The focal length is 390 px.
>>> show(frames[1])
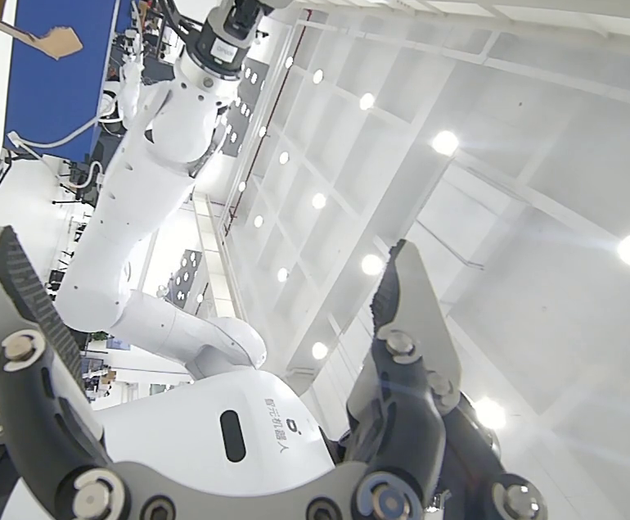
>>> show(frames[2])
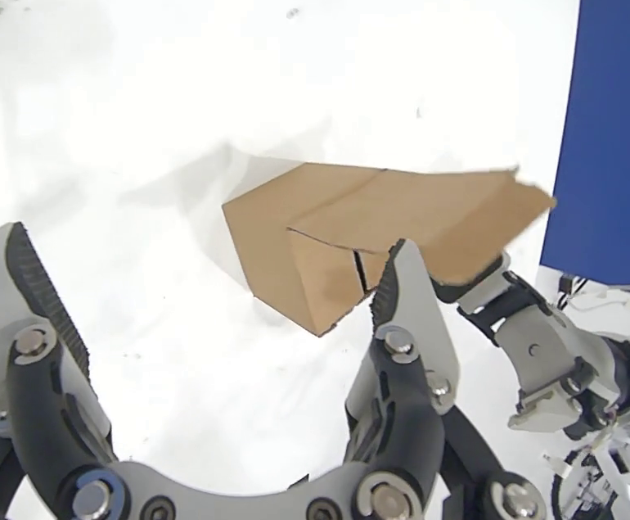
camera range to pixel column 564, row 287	3.0 meters
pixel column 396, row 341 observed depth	0.1 meters
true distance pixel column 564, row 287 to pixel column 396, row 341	3.3 meters
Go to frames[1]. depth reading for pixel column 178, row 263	8.1 meters
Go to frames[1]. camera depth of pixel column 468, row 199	5.0 meters
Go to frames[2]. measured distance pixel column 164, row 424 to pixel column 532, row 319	0.3 meters
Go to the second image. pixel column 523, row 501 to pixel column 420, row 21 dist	0.4 meters
